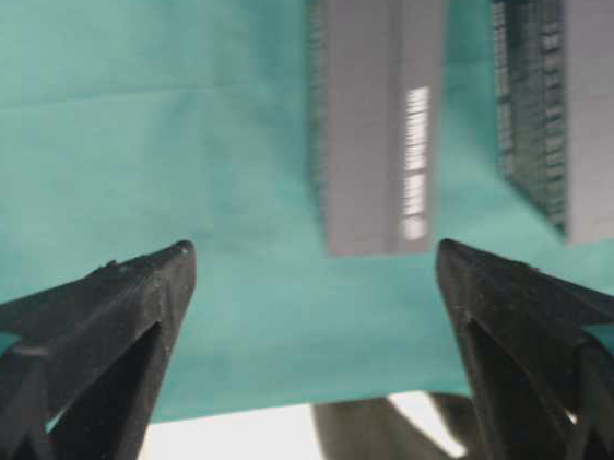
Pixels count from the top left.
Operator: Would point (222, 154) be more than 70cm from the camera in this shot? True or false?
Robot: False
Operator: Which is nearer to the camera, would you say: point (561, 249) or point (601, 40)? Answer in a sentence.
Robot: In the comparison between point (561, 249) and point (601, 40), the closer to the camera is point (601, 40).
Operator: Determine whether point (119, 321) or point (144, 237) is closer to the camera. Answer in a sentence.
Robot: Comparing point (119, 321) with point (144, 237), the nearer to the camera is point (119, 321).
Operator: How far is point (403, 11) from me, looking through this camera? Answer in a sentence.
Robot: The range from the camera to point (403, 11) is 29.1cm.
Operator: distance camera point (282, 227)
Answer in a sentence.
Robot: In camera coordinates, point (282, 227) has a depth of 42.5cm.
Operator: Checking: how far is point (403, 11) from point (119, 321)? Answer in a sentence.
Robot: The direct distance between point (403, 11) and point (119, 321) works out to 21.6cm.
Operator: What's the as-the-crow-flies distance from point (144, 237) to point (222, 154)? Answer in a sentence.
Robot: The estimated distance from point (222, 154) to point (144, 237) is 7.0cm.
